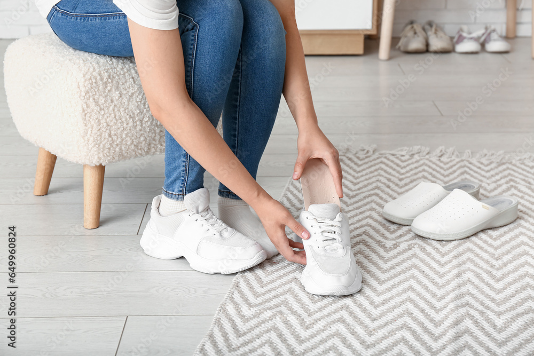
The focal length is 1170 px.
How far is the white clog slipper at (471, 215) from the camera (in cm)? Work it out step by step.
Edges: (412, 230), (515, 198)
Actual size across the line of sight ≈ 23.7 cm
Size in pixels = sqrt((515 - 412)^2 + (230 - 198)^2) = 108 px
Distance from the camera = focal length * actual size / size in pixels = 1170 * 23.7 / 108 = 256.8 cm
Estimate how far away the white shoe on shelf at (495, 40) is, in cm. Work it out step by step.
Edges: (486, 26), (509, 51)
Actual size across the line of sight ≈ 12.8 cm
Size in pixels = sqrt((509 - 486)^2 + (51 - 26)^2) = 34 px
Distance from the camera = focal length * actual size / size in pixels = 1170 * 12.8 / 34 = 440.5 cm
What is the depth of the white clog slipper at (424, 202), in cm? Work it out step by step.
Edges: (384, 218), (477, 182)
Actual size across the line of sight ≈ 22.3 cm
Size in pixels = sqrt((477 - 384)^2 + (218 - 182)^2) = 100 px
Distance from the camera = focal length * actual size / size in pixels = 1170 * 22.3 / 100 = 260.9 cm
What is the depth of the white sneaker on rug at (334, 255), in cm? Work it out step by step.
Edges: (329, 203), (331, 295)
Actual size across the line of sight ≈ 18.8 cm
Size in pixels = sqrt((331 - 329)^2 + (295 - 203)^2) = 92 px
Distance from the camera = focal length * actual size / size in pixels = 1170 * 18.8 / 92 = 239.1 cm
